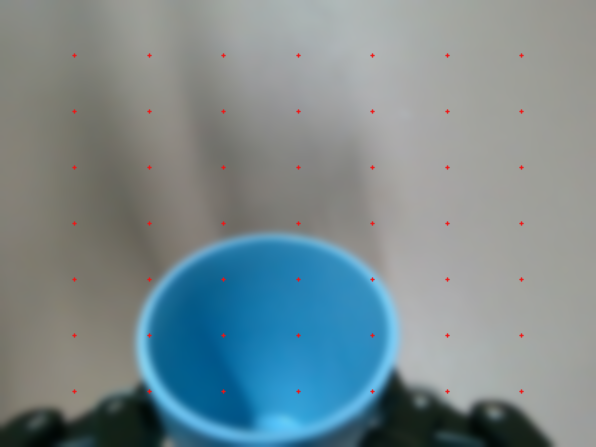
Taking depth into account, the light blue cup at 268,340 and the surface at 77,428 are 7.5 cm apart.
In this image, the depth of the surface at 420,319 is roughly 24.6 cm.
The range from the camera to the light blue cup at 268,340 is 15.8 cm.
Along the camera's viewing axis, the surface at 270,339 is 15.8 cm out.
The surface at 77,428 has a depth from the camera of 10.4 cm.
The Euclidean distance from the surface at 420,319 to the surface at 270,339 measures 13.1 cm.
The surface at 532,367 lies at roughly 23.3 cm from the camera.
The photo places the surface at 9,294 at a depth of 29.9 cm.
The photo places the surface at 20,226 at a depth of 30.2 cm.
